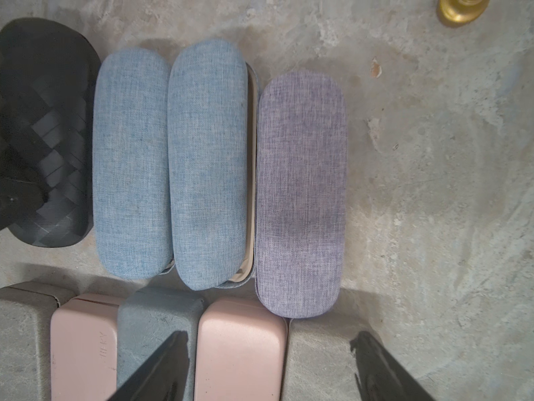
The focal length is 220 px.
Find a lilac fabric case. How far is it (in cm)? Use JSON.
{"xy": [302, 130], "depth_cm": 14.6}
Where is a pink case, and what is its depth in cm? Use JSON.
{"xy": [84, 320], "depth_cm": 19.0}
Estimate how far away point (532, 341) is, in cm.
16.7
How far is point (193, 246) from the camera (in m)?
0.158
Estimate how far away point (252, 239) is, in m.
0.160
